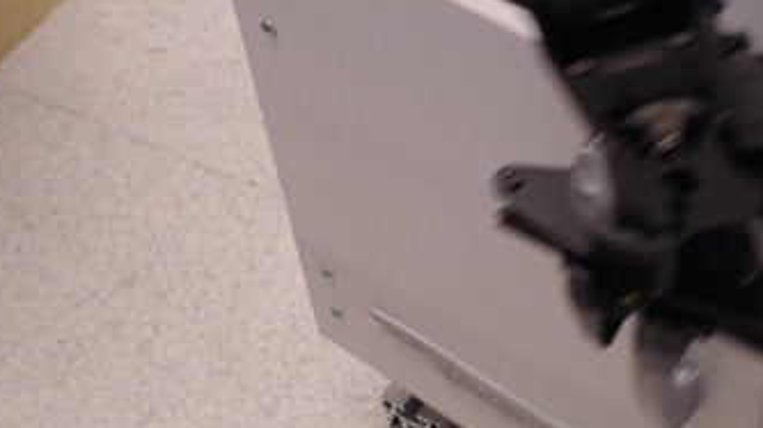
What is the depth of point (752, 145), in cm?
34.3
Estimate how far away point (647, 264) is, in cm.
39.7
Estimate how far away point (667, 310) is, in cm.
42.2
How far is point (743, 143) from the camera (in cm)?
34.3
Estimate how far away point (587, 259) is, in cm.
43.1
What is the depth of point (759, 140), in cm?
34.3
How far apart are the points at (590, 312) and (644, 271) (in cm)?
5.1
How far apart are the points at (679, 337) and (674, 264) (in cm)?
4.2
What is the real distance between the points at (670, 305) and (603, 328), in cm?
4.1
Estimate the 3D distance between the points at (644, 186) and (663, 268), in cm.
6.9
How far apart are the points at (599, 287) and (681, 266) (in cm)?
3.8
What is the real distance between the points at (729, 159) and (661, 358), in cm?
12.9
